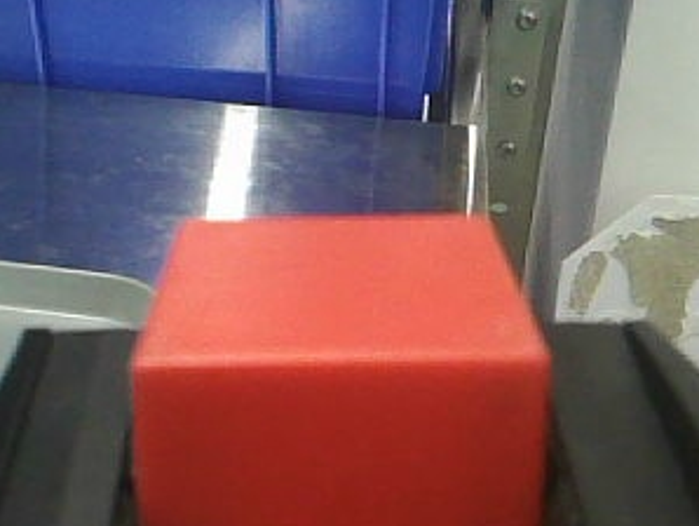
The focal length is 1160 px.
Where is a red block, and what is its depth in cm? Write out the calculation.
Location: (343, 374)
Edges: (134, 454), (543, 454)
Size in pixels = 543 - 134 = 409 px
Actual size: about 3.1 cm
Depth = focal length * actual size / size in pixels = 1160 * 3.1 / 409 = 8.8 cm
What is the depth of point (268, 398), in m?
0.086
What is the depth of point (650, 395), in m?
0.097
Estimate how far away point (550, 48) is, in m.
0.761
